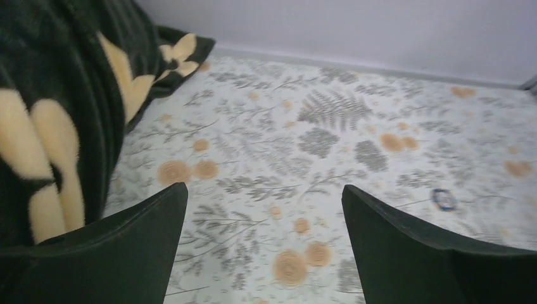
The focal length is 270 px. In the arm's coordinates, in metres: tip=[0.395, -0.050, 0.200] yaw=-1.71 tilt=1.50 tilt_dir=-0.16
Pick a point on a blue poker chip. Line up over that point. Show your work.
Blue poker chip: at (442, 197)
Where the gripper would land: (225, 269)
Error right in the picture ≈ 0.332 m
Error up in the picture ≈ 0.125 m
Picture right, in the arm's axes = (cos(yaw), sin(yaw)) = (cos(-1.71), sin(-1.71)) = (-0.139, -0.990)
Picture up, in the arm's axes = (-sin(yaw), cos(yaw)) = (0.990, -0.139)
Move = error right × picture right + error up × picture up = 0.332 × (-0.139, -0.990) + 0.125 × (0.990, -0.139) = (0.078, -0.346) m
Target = tip + move = (0.395, -0.050) + (0.078, -0.346) = (0.473, -0.396) m
Distance to move = √(0.078² + (-0.346)²) = 0.355 m
Lined up before the move (within 0.02 m)? 0.355 ≥ 0.02, so no
